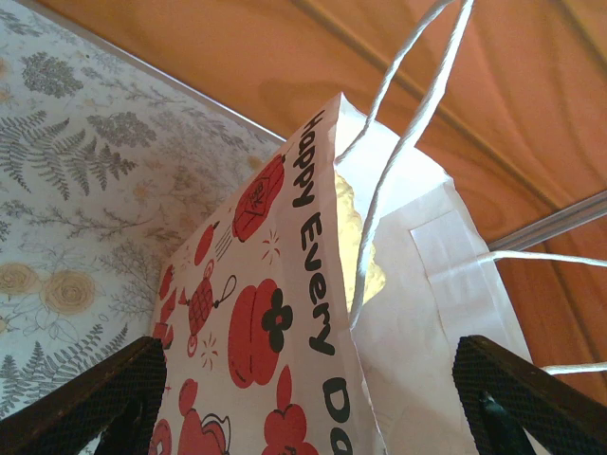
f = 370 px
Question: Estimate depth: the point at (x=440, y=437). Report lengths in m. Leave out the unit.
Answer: 0.223

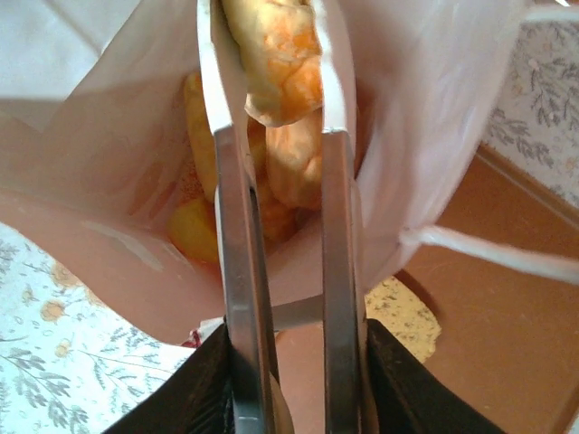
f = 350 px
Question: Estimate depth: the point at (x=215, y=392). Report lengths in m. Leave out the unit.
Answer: 0.070

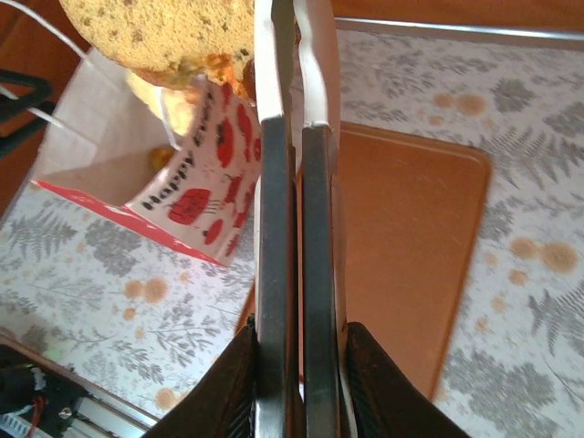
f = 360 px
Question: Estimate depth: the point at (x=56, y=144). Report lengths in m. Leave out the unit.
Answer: 0.350

